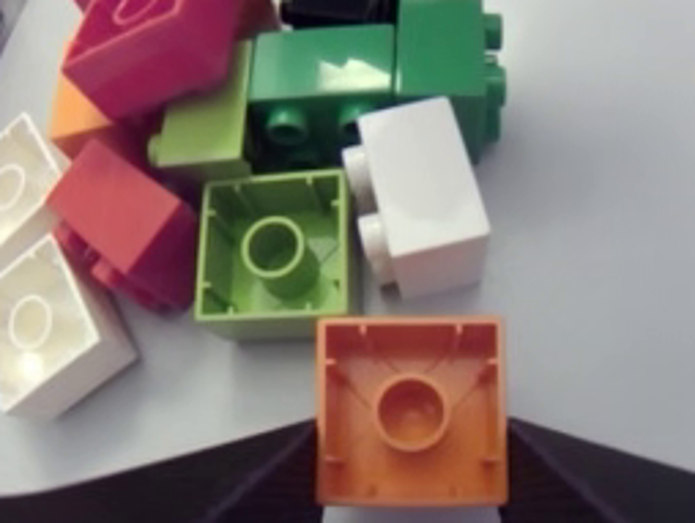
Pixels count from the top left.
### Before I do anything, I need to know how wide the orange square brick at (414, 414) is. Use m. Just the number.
0.032

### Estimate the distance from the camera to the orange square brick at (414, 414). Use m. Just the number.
0.105

